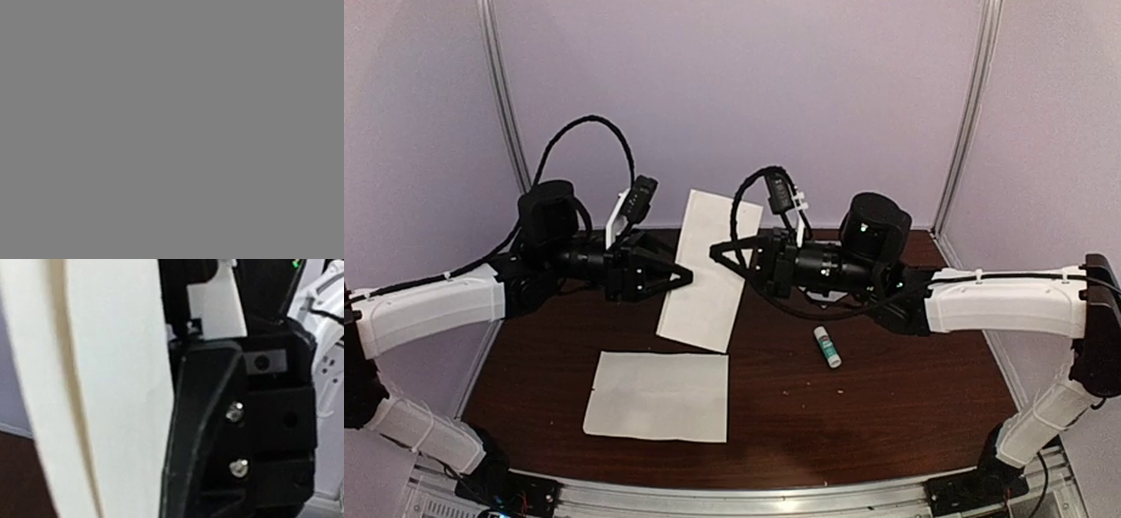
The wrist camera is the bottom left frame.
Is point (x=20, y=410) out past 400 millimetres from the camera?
Yes
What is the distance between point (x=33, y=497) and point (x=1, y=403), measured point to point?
26 centimetres
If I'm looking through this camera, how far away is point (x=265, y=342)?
16 centimetres
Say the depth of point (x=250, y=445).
15 centimetres
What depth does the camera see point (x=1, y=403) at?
78 centimetres
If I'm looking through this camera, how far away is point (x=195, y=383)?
13 centimetres
